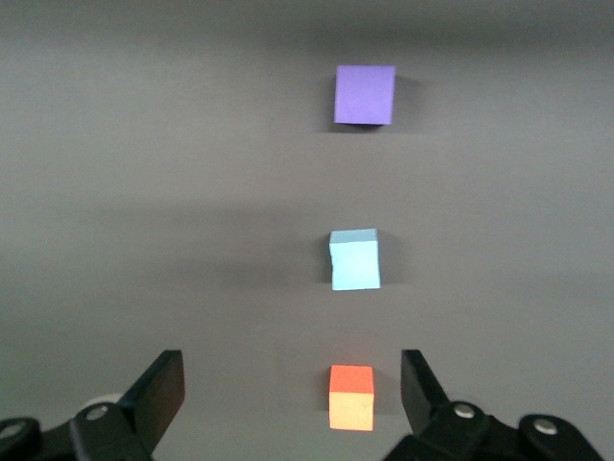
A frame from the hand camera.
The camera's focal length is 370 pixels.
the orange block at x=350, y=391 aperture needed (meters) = 0.061
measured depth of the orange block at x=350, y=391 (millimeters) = 513
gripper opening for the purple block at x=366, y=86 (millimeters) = 61
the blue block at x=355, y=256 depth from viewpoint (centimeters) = 45.5
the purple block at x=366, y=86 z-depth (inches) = 15.7
